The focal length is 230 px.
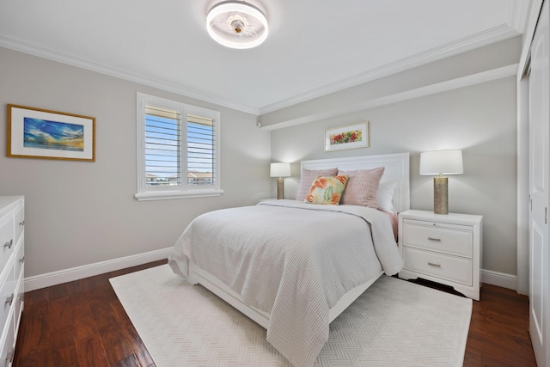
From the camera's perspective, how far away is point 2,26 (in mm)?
1958

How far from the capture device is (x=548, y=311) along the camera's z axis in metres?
1.09

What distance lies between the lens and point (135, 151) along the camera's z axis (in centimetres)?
289

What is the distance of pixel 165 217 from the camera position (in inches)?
125

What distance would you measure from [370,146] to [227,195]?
2339 millimetres

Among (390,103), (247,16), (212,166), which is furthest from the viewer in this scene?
(212,166)

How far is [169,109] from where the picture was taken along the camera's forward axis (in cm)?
321

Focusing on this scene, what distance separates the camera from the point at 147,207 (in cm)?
300

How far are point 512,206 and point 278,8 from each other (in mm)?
2780

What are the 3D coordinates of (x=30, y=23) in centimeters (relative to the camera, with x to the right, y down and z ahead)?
(-204, -133, 193)

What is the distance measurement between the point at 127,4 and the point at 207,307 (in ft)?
8.00

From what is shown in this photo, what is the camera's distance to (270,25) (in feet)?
6.49

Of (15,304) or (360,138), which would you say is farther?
(360,138)

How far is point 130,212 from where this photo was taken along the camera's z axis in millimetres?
2857

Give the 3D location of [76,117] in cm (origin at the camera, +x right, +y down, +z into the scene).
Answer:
(-211, -70, 246)

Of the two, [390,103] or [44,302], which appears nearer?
[44,302]

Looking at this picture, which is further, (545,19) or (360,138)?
(360,138)

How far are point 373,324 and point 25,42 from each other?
386cm

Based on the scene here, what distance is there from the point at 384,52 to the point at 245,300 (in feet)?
8.71

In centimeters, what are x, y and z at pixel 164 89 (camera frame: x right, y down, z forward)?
(-150, -127, 314)

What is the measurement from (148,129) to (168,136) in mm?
266

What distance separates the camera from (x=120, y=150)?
2.78 metres

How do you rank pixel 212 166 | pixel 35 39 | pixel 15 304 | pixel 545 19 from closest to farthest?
1. pixel 545 19
2. pixel 15 304
3. pixel 35 39
4. pixel 212 166
